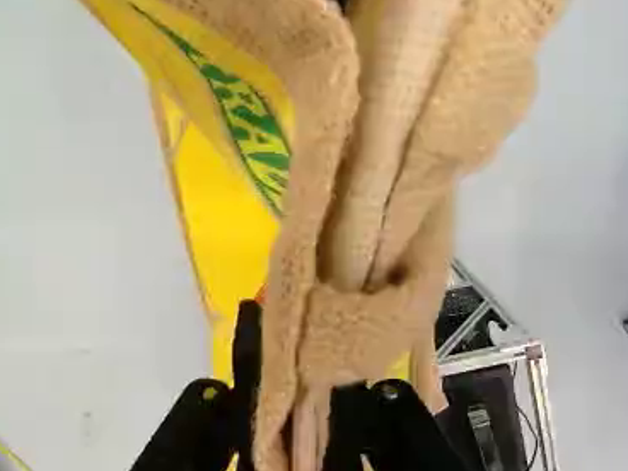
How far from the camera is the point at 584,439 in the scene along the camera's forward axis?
133.3cm

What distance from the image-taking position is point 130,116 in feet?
3.529

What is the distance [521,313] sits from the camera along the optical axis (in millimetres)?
1216

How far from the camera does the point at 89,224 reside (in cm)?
116.1

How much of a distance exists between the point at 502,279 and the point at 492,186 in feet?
0.886

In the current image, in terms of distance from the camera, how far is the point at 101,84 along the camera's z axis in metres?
1.053

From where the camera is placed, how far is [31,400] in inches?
52.33

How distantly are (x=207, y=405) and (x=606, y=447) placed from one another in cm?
165.8

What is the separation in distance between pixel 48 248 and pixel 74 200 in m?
0.175

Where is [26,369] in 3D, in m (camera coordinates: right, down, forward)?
(-0.931, 0.431, 1.297)

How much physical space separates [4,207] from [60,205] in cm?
17.2

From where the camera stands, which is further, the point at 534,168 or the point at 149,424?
the point at 149,424

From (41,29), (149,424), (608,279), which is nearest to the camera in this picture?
(41,29)

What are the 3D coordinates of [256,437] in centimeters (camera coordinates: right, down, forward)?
(-1.6, 5.4, 11.3)

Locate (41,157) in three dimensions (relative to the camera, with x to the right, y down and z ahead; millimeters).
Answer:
(-767, -220, 1108)

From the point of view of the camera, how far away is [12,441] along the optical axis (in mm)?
1376

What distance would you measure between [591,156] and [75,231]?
1.433 metres

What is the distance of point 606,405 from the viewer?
4.262ft

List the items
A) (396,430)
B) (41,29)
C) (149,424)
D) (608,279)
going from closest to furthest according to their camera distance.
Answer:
(396,430)
(41,29)
(608,279)
(149,424)

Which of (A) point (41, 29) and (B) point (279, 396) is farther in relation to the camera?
(A) point (41, 29)

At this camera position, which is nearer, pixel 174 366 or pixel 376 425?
pixel 376 425

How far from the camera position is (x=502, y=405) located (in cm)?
68.9

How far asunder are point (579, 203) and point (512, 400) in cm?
68.3
